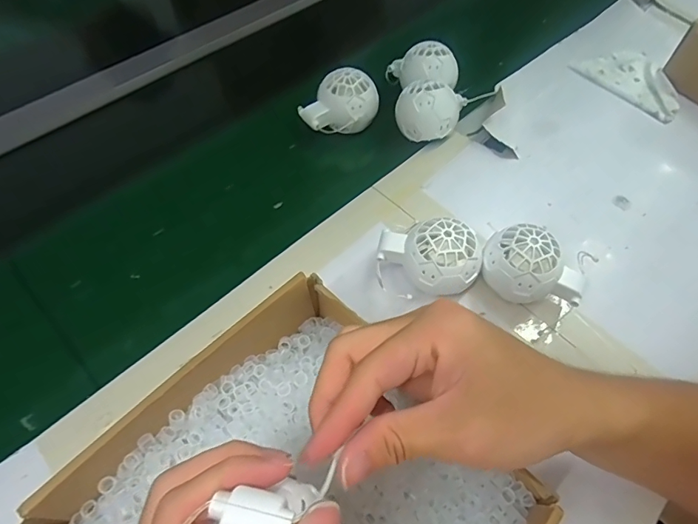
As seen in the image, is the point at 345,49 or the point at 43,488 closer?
the point at 43,488

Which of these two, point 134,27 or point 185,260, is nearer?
point 185,260

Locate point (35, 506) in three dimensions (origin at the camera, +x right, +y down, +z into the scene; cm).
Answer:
(-15.9, 12.5, 24.1)

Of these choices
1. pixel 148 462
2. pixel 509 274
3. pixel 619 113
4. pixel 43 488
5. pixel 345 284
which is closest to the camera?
pixel 43 488

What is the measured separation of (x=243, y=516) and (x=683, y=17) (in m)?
0.783

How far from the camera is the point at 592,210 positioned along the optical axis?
1.357ft

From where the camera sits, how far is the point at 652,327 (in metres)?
0.357

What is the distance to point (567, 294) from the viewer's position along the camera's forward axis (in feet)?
1.110

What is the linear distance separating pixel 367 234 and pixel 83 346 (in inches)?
9.55

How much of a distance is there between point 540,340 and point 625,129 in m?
0.277

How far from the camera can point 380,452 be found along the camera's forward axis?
7.43 inches

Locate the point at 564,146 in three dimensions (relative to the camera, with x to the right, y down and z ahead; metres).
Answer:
(0.225, -0.121, 0.448)

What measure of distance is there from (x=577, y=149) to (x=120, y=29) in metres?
1.003

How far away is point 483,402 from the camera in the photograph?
0.615 ft

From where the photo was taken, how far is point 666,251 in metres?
0.390

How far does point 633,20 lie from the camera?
572mm

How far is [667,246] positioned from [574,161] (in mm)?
118

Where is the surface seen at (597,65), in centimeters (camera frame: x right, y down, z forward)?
(30.1, -23.7, 51.5)

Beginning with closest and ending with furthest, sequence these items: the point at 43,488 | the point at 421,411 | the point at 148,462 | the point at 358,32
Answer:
the point at 421,411 < the point at 43,488 < the point at 148,462 < the point at 358,32

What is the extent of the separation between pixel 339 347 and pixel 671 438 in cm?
17.2

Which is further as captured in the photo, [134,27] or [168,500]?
[134,27]

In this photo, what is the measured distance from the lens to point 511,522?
0.800ft

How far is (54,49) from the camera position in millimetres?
910
